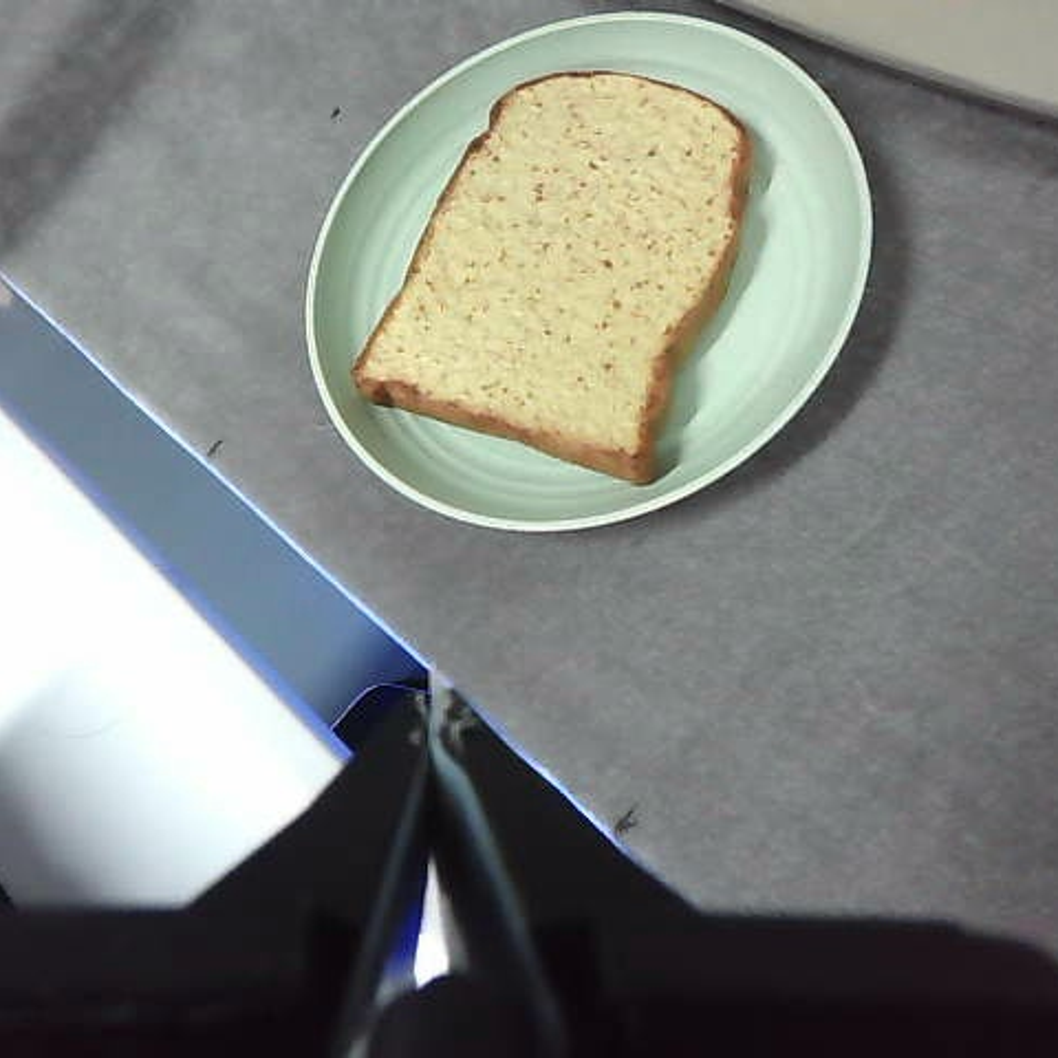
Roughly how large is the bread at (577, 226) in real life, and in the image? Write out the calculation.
Physical span ~ 14.5 cm
Edges: (500, 434), (634, 75)
Span in the image = sqrt((634 - 500)**2 + (434 - 75)**2) = 383 px
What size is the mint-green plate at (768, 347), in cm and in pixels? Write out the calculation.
Physical span ~ 19.9 cm
Edges: (342, 435), (833, 108)
Span in the image = sqrt((833 - 342)**2 + (435 - 108)**2) = 590 px
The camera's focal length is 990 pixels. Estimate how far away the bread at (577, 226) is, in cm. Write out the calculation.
Depth = focal length * physical span / span in the image = 990 * 14.5 / 383 = 37.5 cm
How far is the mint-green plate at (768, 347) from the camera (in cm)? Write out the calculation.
Depth = focal length * physical span / span in the image = 990 * 19.9 / 590 = 33.4 cm
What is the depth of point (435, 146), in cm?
40.2
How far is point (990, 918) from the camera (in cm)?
27.4
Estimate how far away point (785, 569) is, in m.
0.32
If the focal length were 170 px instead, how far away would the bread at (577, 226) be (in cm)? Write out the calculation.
Depth = focal length * physical span / span in the image = 170 * 14.5 / 383 = 6.4 cm
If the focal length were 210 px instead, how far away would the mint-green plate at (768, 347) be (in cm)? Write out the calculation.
Depth = focal length * physical span / span in the image = 210 * 19.9 / 590 = 7.1 cm
